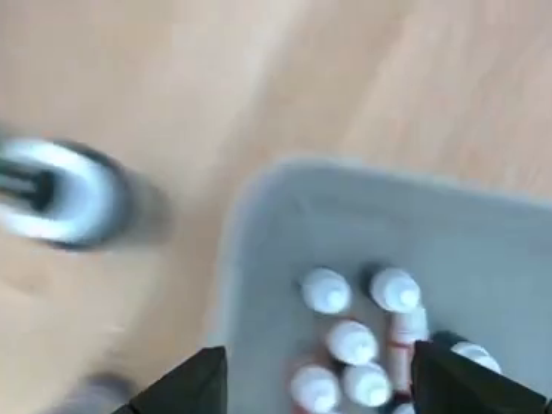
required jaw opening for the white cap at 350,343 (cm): 2.0
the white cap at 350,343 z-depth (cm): 19.5
